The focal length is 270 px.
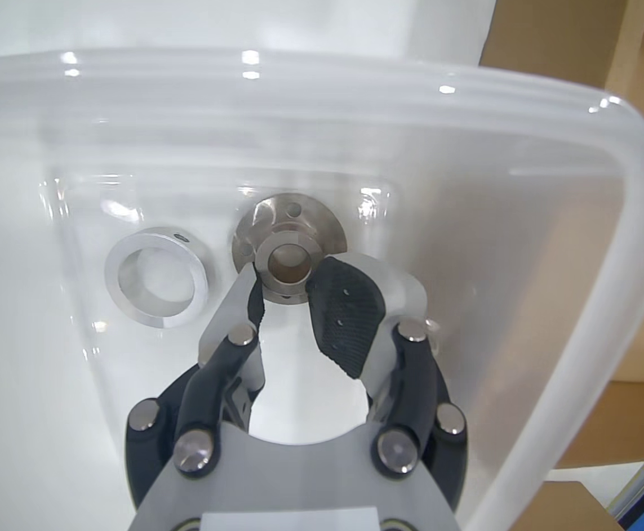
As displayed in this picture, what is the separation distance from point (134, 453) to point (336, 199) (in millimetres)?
120

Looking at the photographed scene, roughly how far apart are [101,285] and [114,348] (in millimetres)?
44

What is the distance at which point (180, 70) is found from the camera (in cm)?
11.0

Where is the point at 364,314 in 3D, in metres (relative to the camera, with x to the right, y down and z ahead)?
(0.014, 0.018, 0.096)

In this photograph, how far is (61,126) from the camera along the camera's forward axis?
0.373 feet

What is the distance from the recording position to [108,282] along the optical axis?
0.14 metres

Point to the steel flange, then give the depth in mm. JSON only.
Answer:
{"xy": [293, 214], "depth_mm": 128}

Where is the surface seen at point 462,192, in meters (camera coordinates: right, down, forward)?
(0.073, -0.037, 0.140)

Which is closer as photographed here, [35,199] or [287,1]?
[287,1]

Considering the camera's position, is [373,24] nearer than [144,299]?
Yes

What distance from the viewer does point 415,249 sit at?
150mm

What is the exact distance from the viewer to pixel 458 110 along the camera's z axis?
12.6cm

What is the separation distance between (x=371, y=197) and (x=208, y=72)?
97mm

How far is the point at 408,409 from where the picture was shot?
67 mm

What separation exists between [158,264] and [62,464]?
0.20 m

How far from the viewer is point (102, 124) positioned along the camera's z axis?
0.379 feet

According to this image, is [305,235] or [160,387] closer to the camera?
[305,235]

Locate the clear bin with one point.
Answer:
[351,82]

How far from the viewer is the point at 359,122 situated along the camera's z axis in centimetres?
12.5
